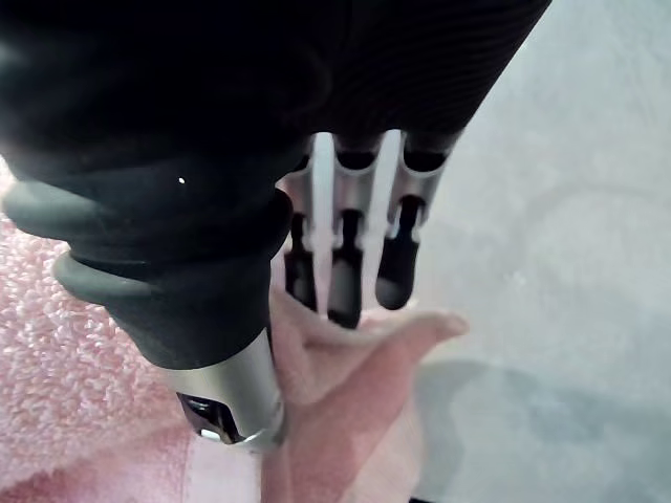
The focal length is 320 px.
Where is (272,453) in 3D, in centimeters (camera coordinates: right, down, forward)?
(-1.9, 6.8, 11.4)

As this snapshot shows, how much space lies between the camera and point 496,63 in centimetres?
6.8

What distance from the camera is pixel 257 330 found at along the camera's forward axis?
8.3cm

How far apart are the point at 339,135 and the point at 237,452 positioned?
105 millimetres

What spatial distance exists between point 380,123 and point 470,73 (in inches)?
0.79

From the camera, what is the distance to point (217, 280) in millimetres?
66

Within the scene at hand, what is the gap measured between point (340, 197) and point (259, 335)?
0.086 metres

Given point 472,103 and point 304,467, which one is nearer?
point 472,103

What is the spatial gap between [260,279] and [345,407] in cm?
9.3

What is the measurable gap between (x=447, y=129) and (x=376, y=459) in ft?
0.482

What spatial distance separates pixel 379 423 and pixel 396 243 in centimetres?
8.5

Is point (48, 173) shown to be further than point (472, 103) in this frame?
No

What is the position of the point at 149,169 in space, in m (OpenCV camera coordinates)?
(-0.026, -0.014, 0.047)

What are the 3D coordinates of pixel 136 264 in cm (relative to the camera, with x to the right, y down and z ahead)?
(-3.4, 0.0, 5.8)

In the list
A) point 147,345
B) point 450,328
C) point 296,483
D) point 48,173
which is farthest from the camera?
point 450,328

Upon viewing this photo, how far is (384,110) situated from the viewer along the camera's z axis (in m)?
0.069

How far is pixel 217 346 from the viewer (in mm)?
75

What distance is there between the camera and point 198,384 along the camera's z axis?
79 millimetres

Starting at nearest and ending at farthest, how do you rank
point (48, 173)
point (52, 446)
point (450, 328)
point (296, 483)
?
1. point (48, 173)
2. point (52, 446)
3. point (296, 483)
4. point (450, 328)

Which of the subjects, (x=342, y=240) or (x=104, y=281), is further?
(x=342, y=240)

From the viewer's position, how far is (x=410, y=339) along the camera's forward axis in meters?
0.158

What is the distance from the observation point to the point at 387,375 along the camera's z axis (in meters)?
0.151

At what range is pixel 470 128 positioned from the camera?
0.173 metres
